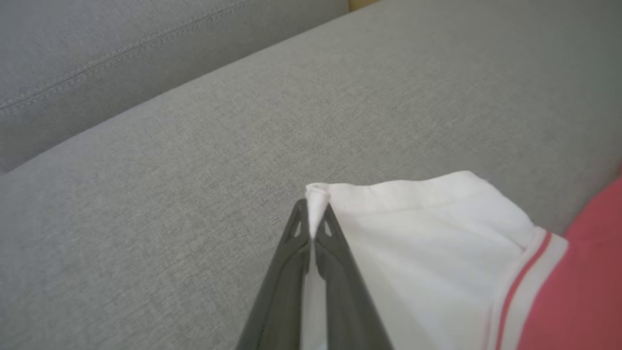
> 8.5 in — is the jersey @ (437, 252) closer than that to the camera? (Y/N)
Y
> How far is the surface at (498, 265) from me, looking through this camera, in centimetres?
about 11.2 cm
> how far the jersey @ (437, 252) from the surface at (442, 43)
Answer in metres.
about 0.193 m
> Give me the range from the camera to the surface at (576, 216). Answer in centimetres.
about 13.9 cm
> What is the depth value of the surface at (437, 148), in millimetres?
about 154 mm
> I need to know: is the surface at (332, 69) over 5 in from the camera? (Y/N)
Y
